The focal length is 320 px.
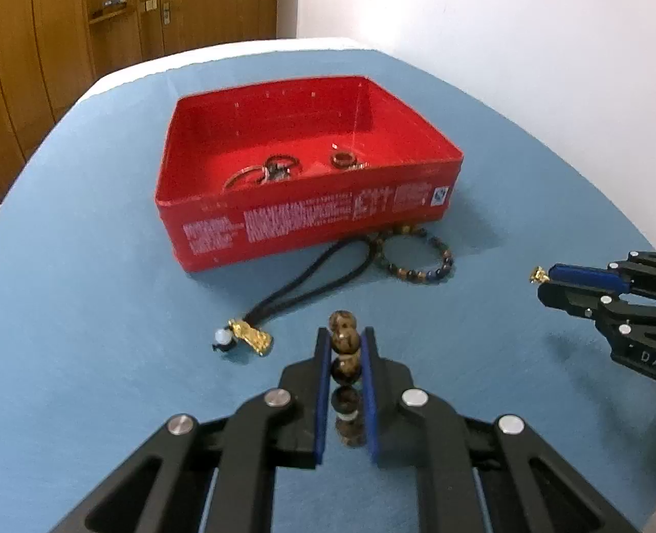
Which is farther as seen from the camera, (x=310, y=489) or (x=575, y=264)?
(x=575, y=264)

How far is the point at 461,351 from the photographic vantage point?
0.642ft

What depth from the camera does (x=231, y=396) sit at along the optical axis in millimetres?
172

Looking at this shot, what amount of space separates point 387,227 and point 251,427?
22.5 centimetres

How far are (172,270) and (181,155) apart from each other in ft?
0.472

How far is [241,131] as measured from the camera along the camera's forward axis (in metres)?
0.376

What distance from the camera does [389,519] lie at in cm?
12.6

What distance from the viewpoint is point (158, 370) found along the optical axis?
178mm

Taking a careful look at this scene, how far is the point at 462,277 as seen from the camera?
239mm

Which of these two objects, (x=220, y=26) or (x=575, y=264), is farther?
(x=220, y=26)

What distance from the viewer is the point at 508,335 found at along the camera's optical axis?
20.3 centimetres

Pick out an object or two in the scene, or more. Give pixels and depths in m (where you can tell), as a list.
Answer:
- black cord necklace (313,279)
- dark cord (266,170)
- brown ring (344,160)
- white bead (223,337): 0.184 m
- blue worktop (89,310): 0.200 m
- red tin (313,229): 0.240 m

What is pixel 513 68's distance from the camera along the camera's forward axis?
0.510m

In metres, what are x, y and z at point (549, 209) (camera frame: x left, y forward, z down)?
(-0.275, 0.316, -0.071)

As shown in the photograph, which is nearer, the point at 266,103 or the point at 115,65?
the point at 266,103

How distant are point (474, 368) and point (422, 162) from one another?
0.156 meters

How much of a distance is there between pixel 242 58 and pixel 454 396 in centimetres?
91.0

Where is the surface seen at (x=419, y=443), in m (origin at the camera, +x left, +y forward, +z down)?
(-0.021, 0.063, 0.042)
